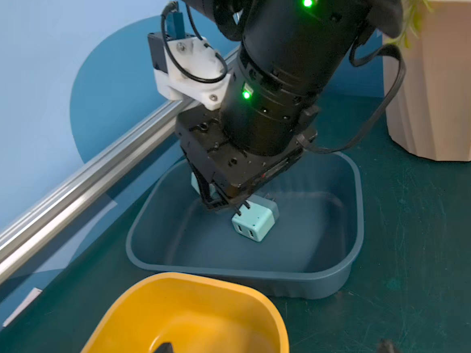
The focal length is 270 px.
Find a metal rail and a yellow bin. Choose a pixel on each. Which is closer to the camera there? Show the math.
Metal rail: at (17, 242), depth ≈ 28.7 cm
Yellow bin: at (216, 319), depth ≈ 25.3 cm
Compare the depths: 25.3 < 28.7
Closer: yellow bin
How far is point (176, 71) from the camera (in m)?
0.20
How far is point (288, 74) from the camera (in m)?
0.13
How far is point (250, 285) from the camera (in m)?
0.24
